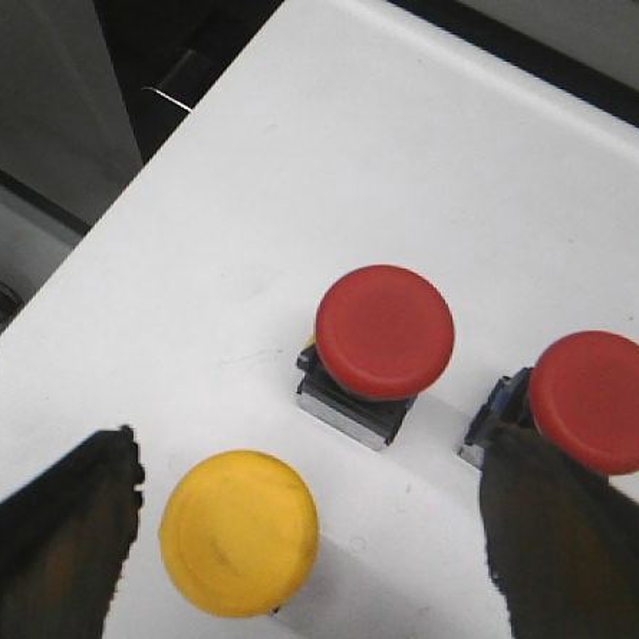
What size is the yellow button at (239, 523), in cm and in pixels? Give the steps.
True size ≈ 3.8 cm
Endpoints: (239, 450), (239, 616)
Size in the image = 616 - 450 = 166 px
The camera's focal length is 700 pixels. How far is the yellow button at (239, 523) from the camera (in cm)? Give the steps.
Distance = focal length · true size / size in the image = 700 · 3.8 / 166 = 16.0 cm
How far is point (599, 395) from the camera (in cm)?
18.7
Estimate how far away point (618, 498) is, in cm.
9.0
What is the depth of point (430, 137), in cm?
30.4
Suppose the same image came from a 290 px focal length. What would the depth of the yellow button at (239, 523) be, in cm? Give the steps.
Distance = focal length · true size / size in the image = 290 · 3.8 / 166 = 6.6 cm
